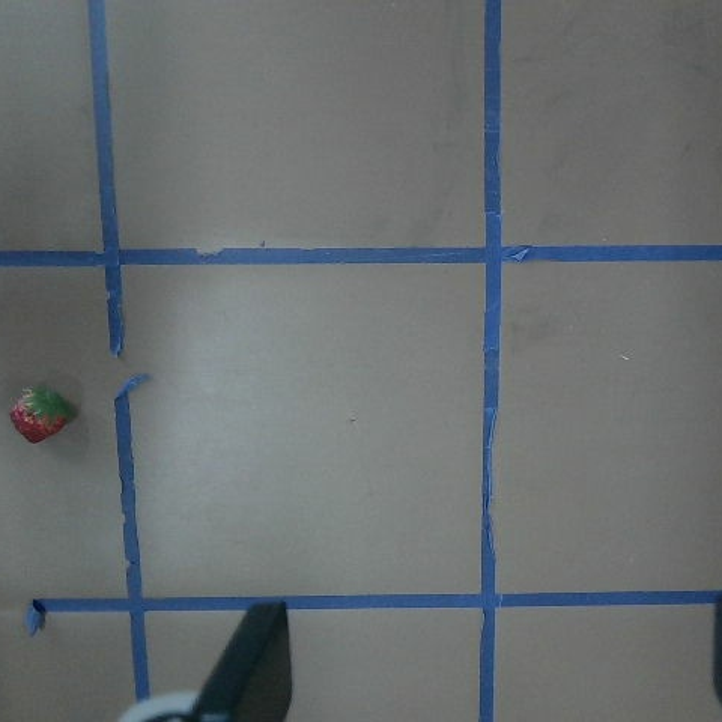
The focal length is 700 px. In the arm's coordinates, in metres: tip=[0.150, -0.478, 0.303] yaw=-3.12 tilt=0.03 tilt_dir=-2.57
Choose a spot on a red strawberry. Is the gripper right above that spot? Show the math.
Red strawberry: pixel (39, 414)
Going straight down, the gripper lands at: (456, 409)
Error right in the image ≈ -0.260 m
Error up in the image ≈ 0.009 m
Image right, in the arm's axes = (cos(yaw), sin(yaw)) = (cos(-3.12), sin(-3.12)) = (-1.000, -0.022)
Image up, in the arm's axes = (-sin(yaw), cos(yaw)) = (0.022, -1.000)
Move = error right * image right + error up * image up = -0.260 * (-1.000, -0.022) + 0.009 * (0.022, -1.000) = (0.260, -0.003) m
Target = tip + move = (0.150, -0.478) + (0.260, -0.003) = (0.410, -0.481) m
Length of the move = sqrt(0.260^2 + (-0.003)^2) = 0.260 m
Lined up (within 0.02 m)? 0.260 >= 0.02, so no
